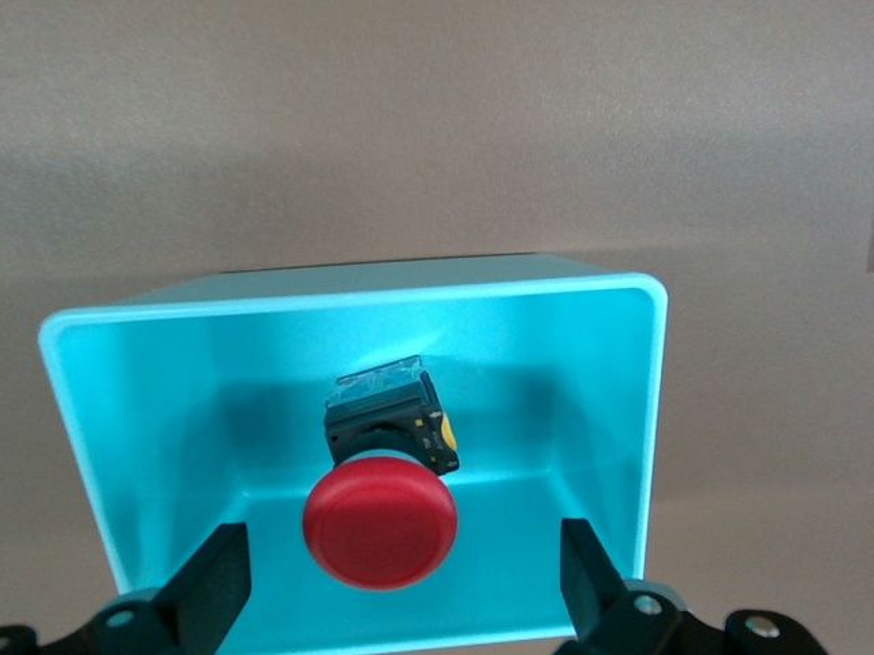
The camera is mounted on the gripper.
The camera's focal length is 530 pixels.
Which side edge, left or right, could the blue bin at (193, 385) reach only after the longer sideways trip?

right

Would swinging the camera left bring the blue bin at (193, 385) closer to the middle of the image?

yes

